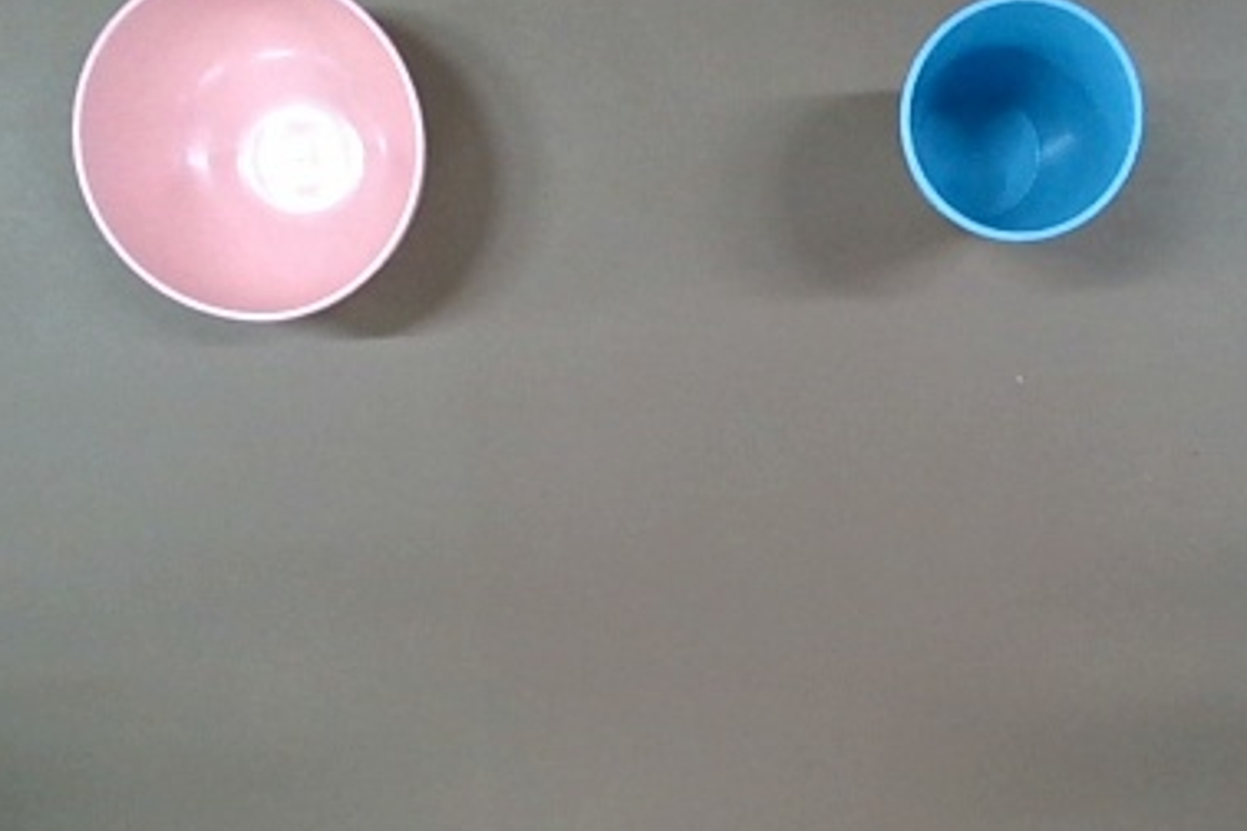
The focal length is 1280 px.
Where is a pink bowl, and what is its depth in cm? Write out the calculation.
Pixel: (245, 110)
Opposite edges: (74, 140), (423, 140)
Span in the image = 423 - 74 = 349 px
Actual span ≈ 13.2 cm
Depth = focal length * actual span / span in the image = 1280 * 13.2 / 349 = 48.4 cm
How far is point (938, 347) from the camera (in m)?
0.549
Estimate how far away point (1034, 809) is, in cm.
57.6
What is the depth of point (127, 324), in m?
0.547
